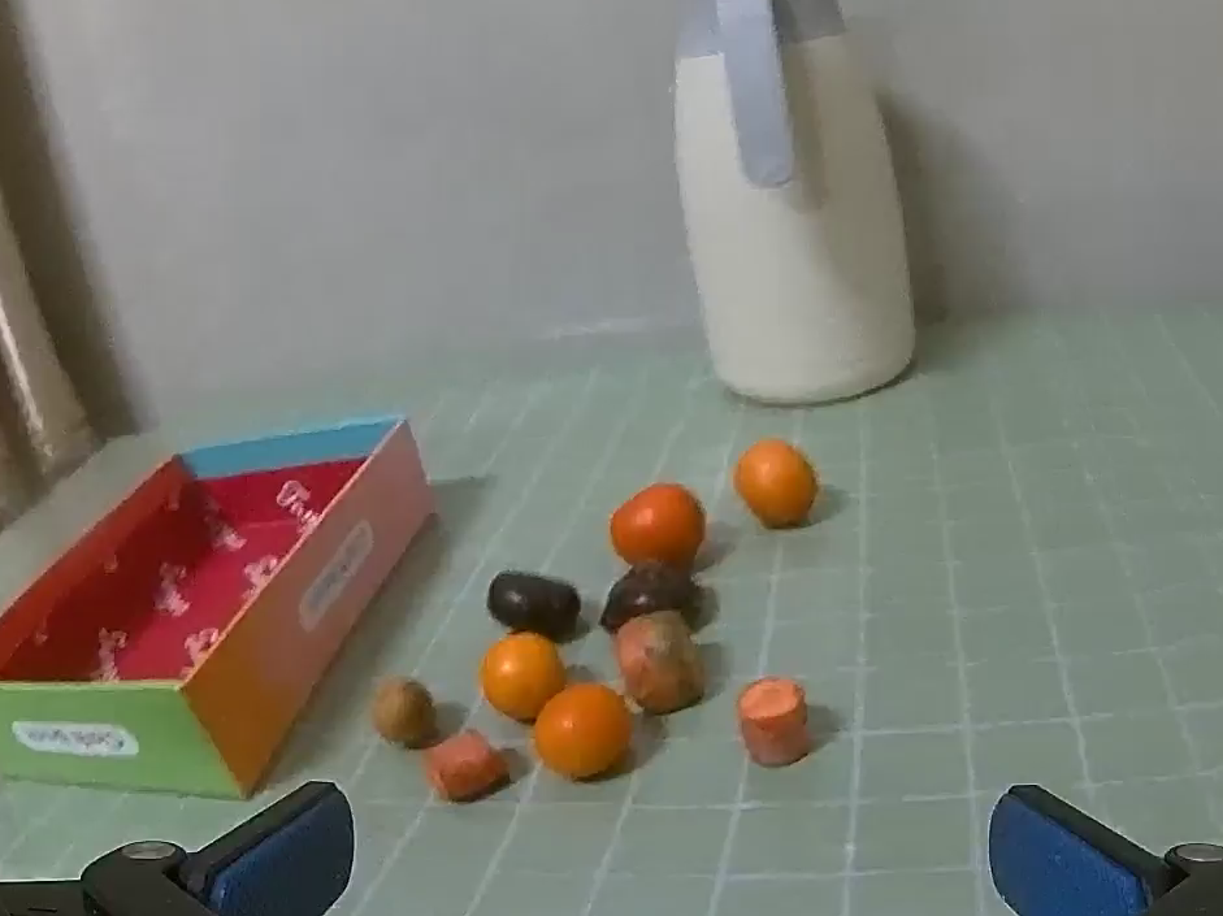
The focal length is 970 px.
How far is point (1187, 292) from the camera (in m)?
0.60
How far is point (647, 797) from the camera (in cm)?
30.6
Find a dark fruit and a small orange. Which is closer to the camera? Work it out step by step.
Dark fruit: pixel (528, 602), depth ~ 38.5 cm
Small orange: pixel (585, 725), depth ~ 31.0 cm
Comparison: 31.0 < 38.5
Closer to the camera: small orange
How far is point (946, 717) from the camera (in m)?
0.31
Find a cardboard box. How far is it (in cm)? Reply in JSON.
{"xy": [94, 695], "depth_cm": 32.0}
